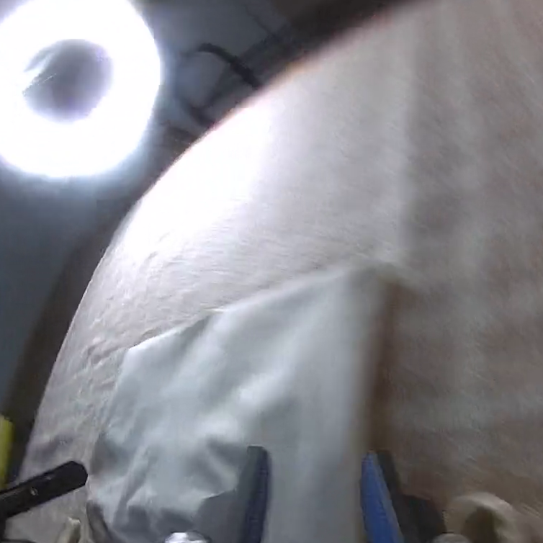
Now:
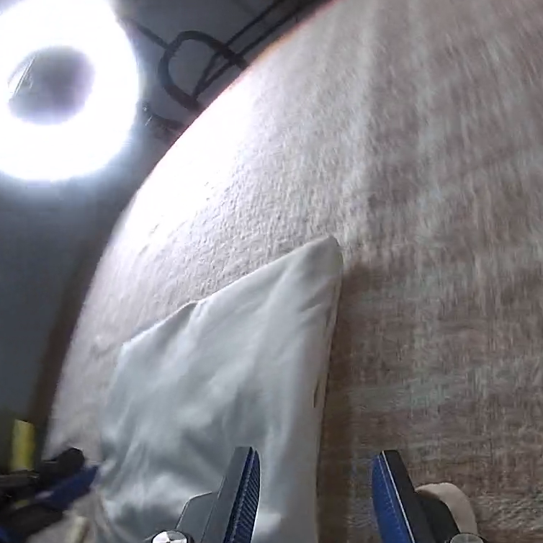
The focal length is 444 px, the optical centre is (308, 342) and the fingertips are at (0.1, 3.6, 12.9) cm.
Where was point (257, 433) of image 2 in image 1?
[290, 441]
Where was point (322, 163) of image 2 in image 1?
[358, 187]
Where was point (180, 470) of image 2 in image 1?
[198, 474]
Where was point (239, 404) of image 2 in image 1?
[271, 412]
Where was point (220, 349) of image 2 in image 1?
[249, 359]
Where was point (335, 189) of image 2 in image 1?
[373, 213]
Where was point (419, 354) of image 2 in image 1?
[461, 375]
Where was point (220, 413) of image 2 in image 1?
[249, 420]
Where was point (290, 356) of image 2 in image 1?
[332, 371]
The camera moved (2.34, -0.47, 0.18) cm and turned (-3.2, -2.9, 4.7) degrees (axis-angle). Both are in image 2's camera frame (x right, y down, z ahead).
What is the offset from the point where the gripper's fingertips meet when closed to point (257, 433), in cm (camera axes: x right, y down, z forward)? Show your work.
Same point in image 1: (290, 441)
Lens distortion: small
Without the rotation = (290, 441) rotated by (3.2, 2.9, -4.7) degrees = (320, 415)
Parallax in x = 320 − 257 = 63 px
Pixels from centre = 320 − 308 = 12 px
Depth = (focal length × move right − pixels from centre × move ahead) ÷ parallax = (444 × 2.34 − 12 × 0.18) ÷ 63 = (1038.96 − 2.16) ÷ 63 = 1036.8 ÷ 63 = 16.5 cm
Right of the camera = (x − centre x) × depth ÷ focal length = (257 − 308) × 16.5 ÷ 444 = -1.9 cm
Down from the camera = (y − centre y) × depth ÷ focal length = (433 − 342) × 16.5 ÷ 444 = 3.4 cm
From the fingertips = (right, down, depth) − fingertips = (-1.9, 3.4, 16.5) − (0.1, 3.6, 12.9) = (-2.0, -0.2, 3.6) cm
If I closed now, would that point be between the fingertips? no
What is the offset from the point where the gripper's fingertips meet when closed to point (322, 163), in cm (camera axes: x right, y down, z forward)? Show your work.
Same point in image 1: (358, 187)
Lens distortion: small
Without the rotation = (358, 187) rotated by (3.2, 2.9, -4.7) degrees = (368, 153)
Parallax in x = 368 − 322 = 46 px
Pixels from centre = 368 − 308 = 60 px
Depth = (focal length × move right − pixels from centre × move ahead) ÷ parallax = (444 × 2.34 − 60 × 0.18) ÷ 46 = (1038.96 − 10.8) ÷ 46 = 1028.16 ÷ 46 = 22.4 cm
Right of the camera ≈ 0.7 cm
Down from the camera ≈ -9.6 cm
From the fingertips = (right, down, depth) − fingertips = (0.7, -9.6, 22.4) − (0.1, 3.6, 12.9) = (0.6, -13.2, 9.5) cm
If I closed now, would that point be between the fingertips? no
